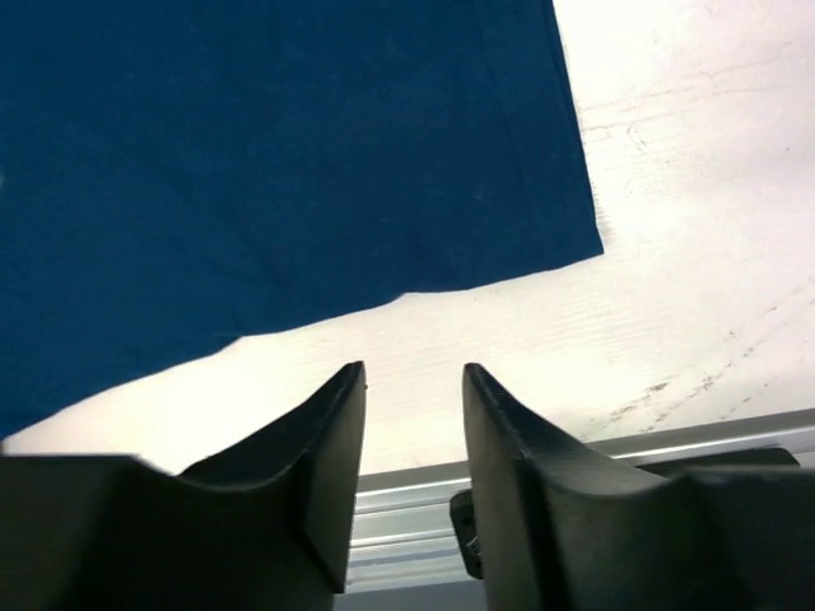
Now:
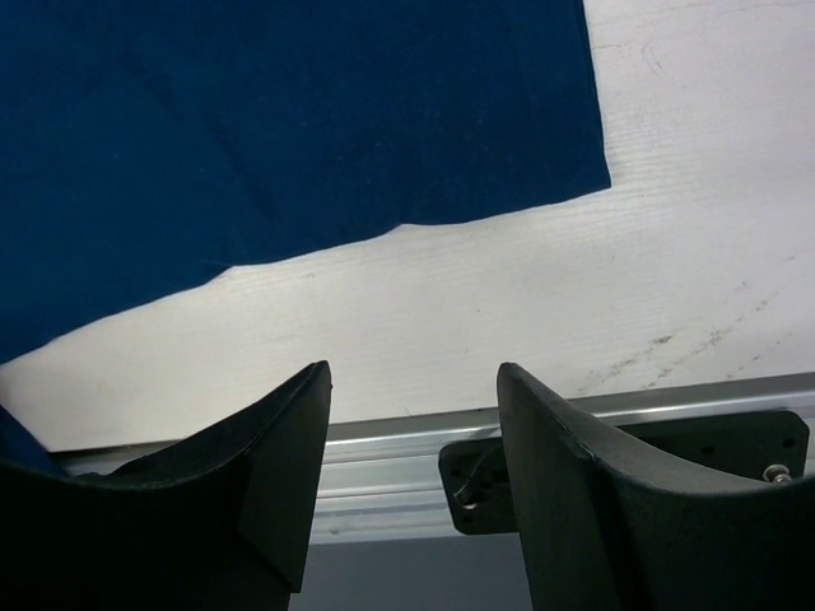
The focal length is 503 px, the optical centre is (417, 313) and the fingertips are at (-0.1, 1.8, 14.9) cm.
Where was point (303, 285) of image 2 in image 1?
[315, 351]
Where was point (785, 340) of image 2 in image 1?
[772, 383]
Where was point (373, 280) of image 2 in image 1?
[384, 345]
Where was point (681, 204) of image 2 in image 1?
[671, 264]
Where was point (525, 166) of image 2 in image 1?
[523, 236]
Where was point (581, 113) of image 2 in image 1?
[573, 188]
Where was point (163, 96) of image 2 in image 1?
[175, 181]
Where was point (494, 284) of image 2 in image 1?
[499, 344]
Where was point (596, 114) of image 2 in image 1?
[587, 187]
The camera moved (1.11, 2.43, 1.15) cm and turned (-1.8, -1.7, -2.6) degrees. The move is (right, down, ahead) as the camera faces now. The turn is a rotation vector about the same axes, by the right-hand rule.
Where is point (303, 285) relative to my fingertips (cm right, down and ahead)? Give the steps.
Match in image 1: (315, 351)
Lens distortion: small
With the camera's turn undone = (315, 351) rotated by (1.8, 1.7, 2.6) degrees = (329, 331)
Parallax in y = 331 − 285 = 46 px
Pixels from centre = 331 − 313 = 18 px
Depth = (focal length × move down − pixels from centre × move ahead) / parallax = (503 × 2.43 − 18 × 1.15) / 46 = (1222.29 − 20.7) / 46 = 1201.59 / 46 = 26.1 cm
Right of the camera = (x − centre x) × depth / focal length = (303 − 417) × 26.1 / 503 = -5.9 cm
Down from the camera = (y − centre y) × depth / focal length = (285 − 313) × 26.1 / 503 = -1.5 cm
Offset = (right, down, depth) − fingertips = (-5.9, -1.5, 26.1) − (-0.1, 1.8, 14.9) = (-5.8, -3.3, 11.2) cm
Between the fingers? no
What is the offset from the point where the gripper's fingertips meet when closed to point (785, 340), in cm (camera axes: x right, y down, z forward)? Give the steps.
Match in image 1: (772, 383)
Lens distortion: small
With the camera's turn undone = (772, 383) rotated by (1.8, 1.7, 2.6) degrees = (790, 385)
Parallax in y = 385 − 340 = 45 px
Pixels from centre = 385 − 313 = 72 px
Depth = (focal length × move down − pixels from centre × move ahead) / parallax = (503 × 2.43 − 72 × 1.15) / 45 = (1222.29 − 82.8) / 45 = 1139.49 / 45 = 25.3 cm
Right of the camera ≈ 18.8 cm
Down from the camera ≈ 1.4 cm
Offset = (right, down, depth) − fingertips = (18.8, 1.4, 25.3) − (-0.1, 1.8, 14.9) = (18.9, -0.4, 10.4) cm
Between the fingers? no
